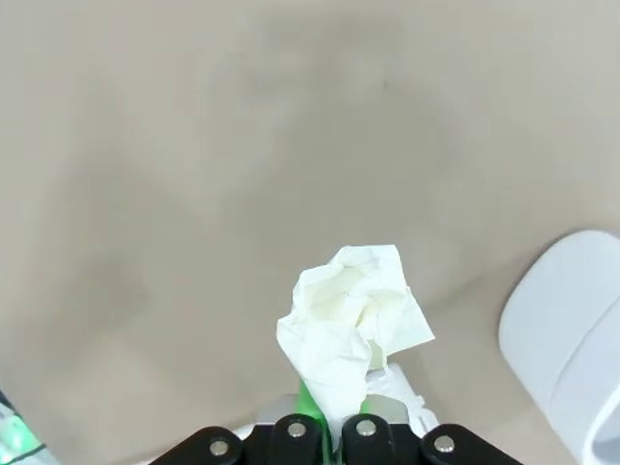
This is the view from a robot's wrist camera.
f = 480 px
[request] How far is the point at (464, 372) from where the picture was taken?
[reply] 13.8 in
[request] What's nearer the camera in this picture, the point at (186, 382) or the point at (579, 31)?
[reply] the point at (579, 31)
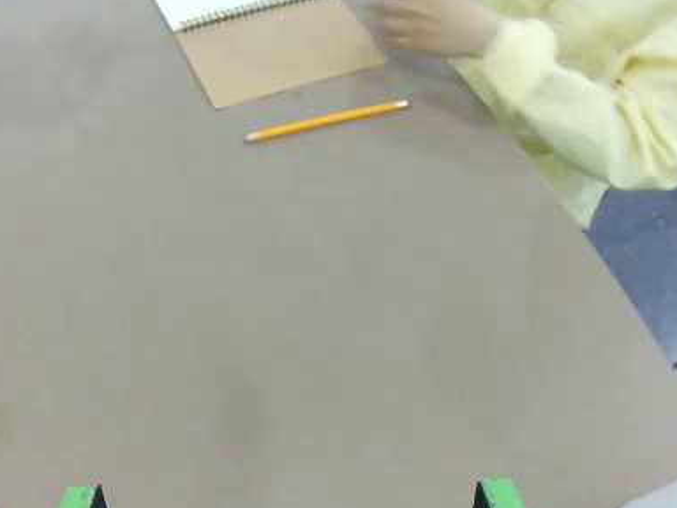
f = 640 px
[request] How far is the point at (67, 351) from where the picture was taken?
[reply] 19.4 in
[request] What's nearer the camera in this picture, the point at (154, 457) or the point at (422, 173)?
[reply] the point at (154, 457)
